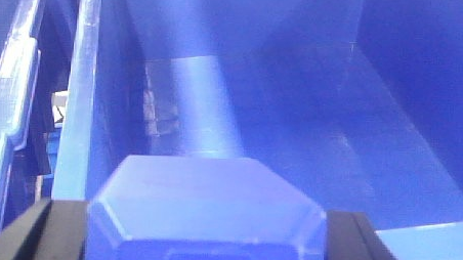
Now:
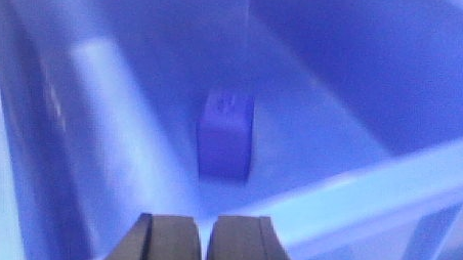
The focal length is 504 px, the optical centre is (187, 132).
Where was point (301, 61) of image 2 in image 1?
[401, 103]
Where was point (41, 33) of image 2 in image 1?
[150, 39]
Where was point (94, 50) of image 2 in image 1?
[195, 64]
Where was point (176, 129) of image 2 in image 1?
[257, 150]
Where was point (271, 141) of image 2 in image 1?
[352, 179]
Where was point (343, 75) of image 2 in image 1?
[443, 124]
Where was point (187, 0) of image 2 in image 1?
[294, 26]
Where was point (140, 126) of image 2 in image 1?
[224, 141]
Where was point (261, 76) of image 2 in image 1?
[355, 111]
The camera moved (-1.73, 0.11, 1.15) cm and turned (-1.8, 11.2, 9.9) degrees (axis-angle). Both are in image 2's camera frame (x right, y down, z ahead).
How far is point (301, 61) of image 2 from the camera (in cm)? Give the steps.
In image 1: (401, 103)
Lens distortion: small
Corrected for the turn = (401, 103) rotated by (1.8, -11.2, -9.9) degrees = (284, 63)
Parallax in x = 284 - 301 = -17 px
Pixels from centre = 284 - 187 = 97 px
Depth = (focal length * move right - pixels from centre * move ahead) / parallax = (504 * (-1.73) - 97 * 1.15) / (-17) = (-871.92 - 111.55) / (-17) = -983.47 / (-17) = 57.9 cm
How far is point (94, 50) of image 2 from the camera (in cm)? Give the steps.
In image 1: (195, 64)
Lens distortion: small
Corrected for the turn = (195, 64) rotated by (1.8, -11.2, -9.9) degrees = (82, 55)
Parallax in x = 82 - 94 = -12 px
Pixels from centre = 82 - 187 = -105 px
Depth = (focal length * move right - pixels from centre * move ahead) / parallax = (504 * (-1.73) - (-105) * 1.15) / (-12) = (-871.92 - (-120.75)) / (-12) = -751.17 / (-12) = 62.6 cm
